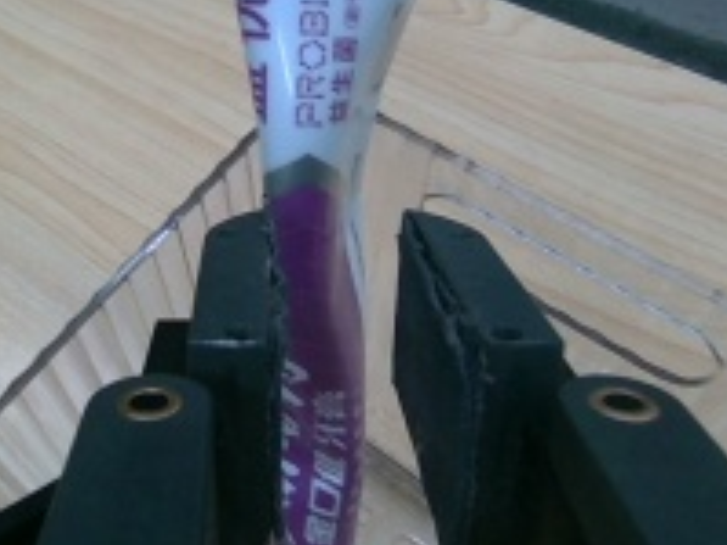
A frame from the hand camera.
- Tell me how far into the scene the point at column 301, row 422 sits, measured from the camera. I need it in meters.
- 0.116m.
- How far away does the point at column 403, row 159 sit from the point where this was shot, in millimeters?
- 131mm or so.
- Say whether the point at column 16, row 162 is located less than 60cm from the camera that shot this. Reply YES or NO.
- YES
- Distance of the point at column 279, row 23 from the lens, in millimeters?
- Roughly 85mm.
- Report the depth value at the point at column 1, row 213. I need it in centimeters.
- Roughly 26.5cm.
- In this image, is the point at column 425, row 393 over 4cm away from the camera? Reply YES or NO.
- YES
